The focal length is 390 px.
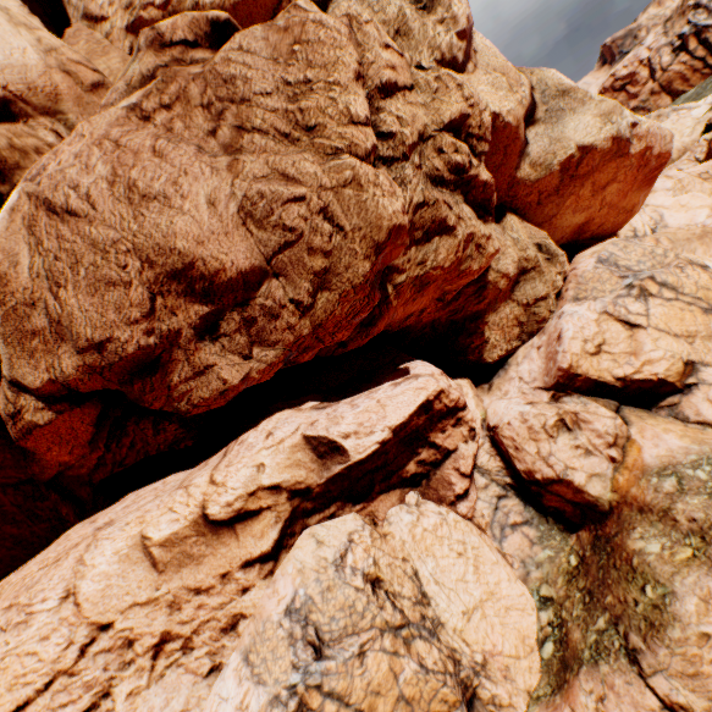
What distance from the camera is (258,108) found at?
9.11 m

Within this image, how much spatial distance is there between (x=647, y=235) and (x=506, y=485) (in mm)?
14471

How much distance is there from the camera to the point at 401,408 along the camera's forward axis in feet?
36.1

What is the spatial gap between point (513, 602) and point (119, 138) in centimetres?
1618

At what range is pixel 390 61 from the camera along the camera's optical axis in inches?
389

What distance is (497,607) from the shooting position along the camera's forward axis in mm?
11595

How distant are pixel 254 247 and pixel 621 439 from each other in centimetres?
1145

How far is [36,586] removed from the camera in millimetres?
8602

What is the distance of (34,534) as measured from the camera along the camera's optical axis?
1188 cm

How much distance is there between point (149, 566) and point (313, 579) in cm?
363

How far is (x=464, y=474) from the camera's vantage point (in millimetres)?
12870

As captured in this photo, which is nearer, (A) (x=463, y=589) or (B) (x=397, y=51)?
(B) (x=397, y=51)

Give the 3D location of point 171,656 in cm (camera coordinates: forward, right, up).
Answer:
(873, -398, -651)

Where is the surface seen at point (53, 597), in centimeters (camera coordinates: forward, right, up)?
(819, -608, -486)

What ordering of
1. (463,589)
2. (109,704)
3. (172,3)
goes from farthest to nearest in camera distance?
(172,3) > (463,589) > (109,704)

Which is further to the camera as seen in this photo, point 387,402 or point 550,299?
point 550,299

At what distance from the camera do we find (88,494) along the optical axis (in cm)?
1279

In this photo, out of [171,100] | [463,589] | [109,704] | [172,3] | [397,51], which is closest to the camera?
[109,704]

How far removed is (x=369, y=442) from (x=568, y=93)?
553 inches

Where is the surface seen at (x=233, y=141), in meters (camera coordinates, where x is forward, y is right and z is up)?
(9.23, -2.85, 5.06)

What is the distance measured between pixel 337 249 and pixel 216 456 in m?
6.75

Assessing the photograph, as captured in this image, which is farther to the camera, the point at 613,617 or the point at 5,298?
the point at 613,617

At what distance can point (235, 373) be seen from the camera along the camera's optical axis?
9846 millimetres
